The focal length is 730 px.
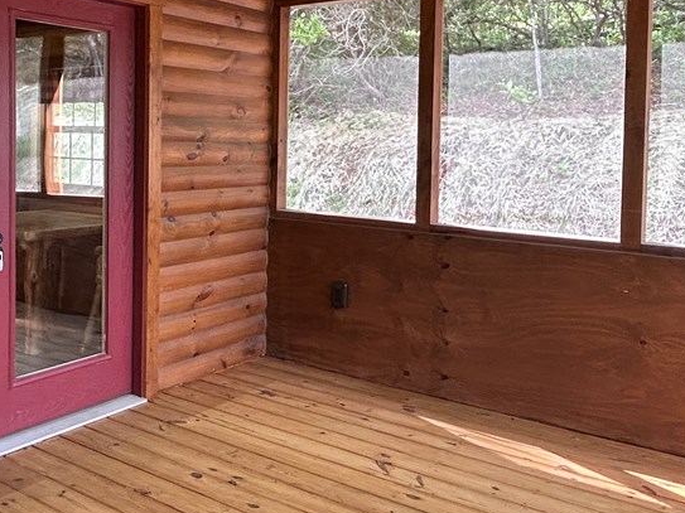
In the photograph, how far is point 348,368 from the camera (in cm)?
476

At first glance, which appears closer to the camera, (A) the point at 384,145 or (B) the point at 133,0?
(B) the point at 133,0

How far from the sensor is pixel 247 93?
4603 millimetres

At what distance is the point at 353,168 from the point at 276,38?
1031 millimetres

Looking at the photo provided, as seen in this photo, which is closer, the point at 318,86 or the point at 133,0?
the point at 133,0

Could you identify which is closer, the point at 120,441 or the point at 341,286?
the point at 120,441

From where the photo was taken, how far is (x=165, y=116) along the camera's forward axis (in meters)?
3.97

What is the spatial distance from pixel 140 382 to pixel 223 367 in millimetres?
733

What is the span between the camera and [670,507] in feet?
11.0

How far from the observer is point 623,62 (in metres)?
3.79

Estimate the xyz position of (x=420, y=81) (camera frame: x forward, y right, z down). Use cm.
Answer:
(429, 45, -104)

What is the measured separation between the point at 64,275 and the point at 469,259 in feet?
7.32

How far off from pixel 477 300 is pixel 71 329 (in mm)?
2234

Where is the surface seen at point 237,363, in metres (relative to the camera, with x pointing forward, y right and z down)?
(4.82, -0.70, 0.69)

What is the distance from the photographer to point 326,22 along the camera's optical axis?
15.2ft

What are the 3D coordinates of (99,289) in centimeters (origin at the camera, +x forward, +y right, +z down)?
(381, -130, 18)

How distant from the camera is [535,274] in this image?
4112 millimetres

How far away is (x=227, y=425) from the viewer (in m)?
3.82

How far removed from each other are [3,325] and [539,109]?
9.68 ft

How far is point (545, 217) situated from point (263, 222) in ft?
5.90

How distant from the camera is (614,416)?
4.01m
